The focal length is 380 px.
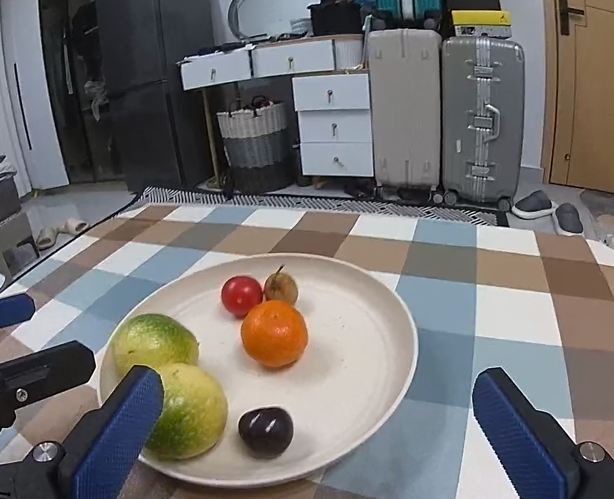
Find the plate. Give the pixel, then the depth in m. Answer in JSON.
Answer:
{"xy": [379, 378], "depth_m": 0.206}

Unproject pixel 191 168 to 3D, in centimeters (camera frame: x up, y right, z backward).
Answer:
(47.2, -66.6, -206.1)

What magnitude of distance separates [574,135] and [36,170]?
3.979m

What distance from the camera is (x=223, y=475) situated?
0.153 meters

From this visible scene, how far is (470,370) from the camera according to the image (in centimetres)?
20.7

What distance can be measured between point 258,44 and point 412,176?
37.23 inches

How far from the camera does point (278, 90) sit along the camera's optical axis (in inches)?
79.05

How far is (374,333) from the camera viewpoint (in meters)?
0.239

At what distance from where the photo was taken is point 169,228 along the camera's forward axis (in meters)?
0.453

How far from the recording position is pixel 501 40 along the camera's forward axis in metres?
1.181

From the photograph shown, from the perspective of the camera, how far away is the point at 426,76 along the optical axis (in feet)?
4.465

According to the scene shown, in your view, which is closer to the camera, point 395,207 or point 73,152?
point 395,207

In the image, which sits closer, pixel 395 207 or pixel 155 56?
pixel 395 207

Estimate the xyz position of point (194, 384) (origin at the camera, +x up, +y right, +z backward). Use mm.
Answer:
(-62, -52, -161)

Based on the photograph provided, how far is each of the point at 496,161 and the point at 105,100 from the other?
7.533 ft

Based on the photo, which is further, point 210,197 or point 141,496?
point 210,197

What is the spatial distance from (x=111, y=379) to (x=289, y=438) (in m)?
0.120

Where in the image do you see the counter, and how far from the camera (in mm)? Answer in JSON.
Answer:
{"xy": [484, 286], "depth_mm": 281}

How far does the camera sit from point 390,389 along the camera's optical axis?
18.9 centimetres
